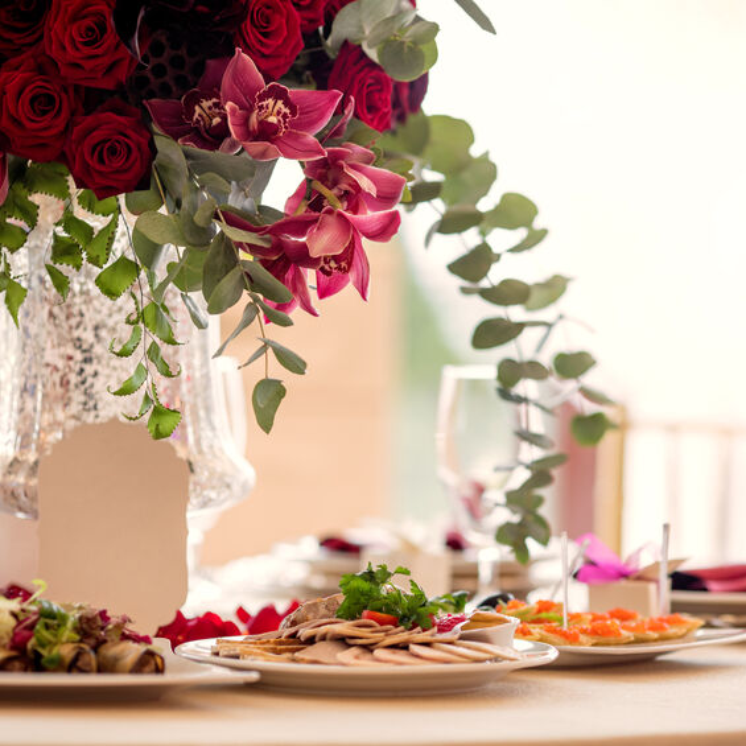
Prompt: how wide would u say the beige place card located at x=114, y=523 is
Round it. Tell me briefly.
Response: Looks like 0.1 meters.

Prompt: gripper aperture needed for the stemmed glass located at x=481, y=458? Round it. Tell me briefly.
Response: It's about 0.1 meters across.

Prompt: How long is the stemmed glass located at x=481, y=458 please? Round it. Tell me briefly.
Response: It's 0.2 meters long.

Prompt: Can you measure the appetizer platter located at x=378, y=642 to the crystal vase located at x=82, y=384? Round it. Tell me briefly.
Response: About 0.4 meters apart.

